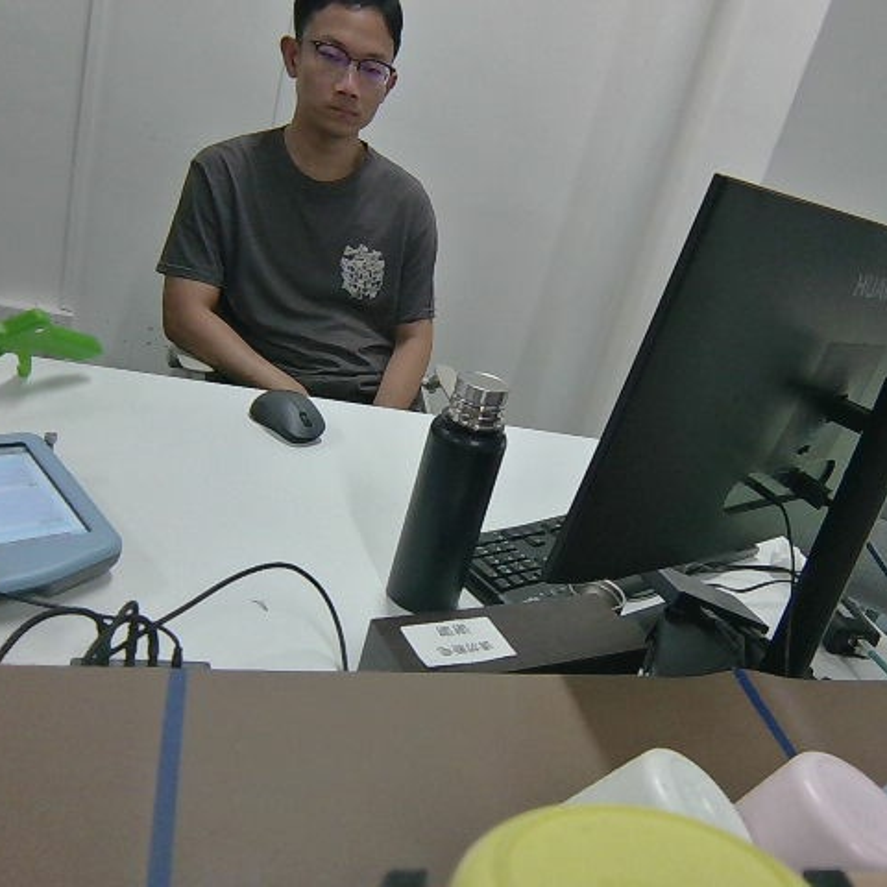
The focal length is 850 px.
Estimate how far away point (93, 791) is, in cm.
40.8
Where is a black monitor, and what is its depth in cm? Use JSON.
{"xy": [799, 303], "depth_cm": 64.2}
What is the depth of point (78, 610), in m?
0.556
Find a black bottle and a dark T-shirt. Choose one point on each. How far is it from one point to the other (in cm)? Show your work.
Black bottle: pixel (466, 442), depth ~ 72.6 cm
Dark T-shirt: pixel (318, 267), depth ~ 155.2 cm
Difference in the image plane ~ 46.4 cm
Depth difference = 155.2 - 72.6 = 82.6 cm
Straight-line distance = sqrt(difference in the image plane**2 + depth difference**2) = sqrt(46.4**2 + 82.6**2) = 94.7 cm
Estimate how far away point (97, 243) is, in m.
2.109
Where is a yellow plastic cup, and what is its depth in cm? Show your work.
Pixel: (588, 845)
Opposite edges: (472, 846), (754, 846)
Size in the image = 754 - 472 = 282 px
Physical size ~ 5.9 cm
Depth = focal length * physical size / size in the image = 850 * 5.9 / 282 = 17.8 cm
